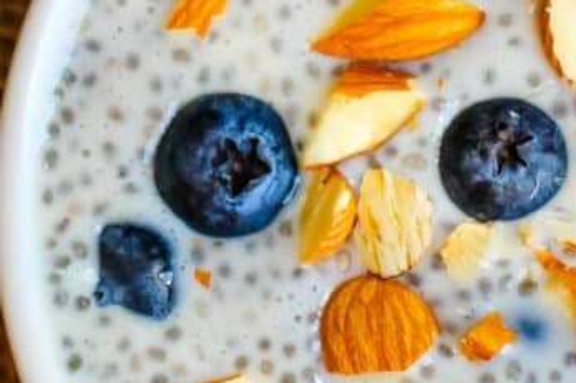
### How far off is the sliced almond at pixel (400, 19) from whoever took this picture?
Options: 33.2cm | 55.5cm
33.2cm

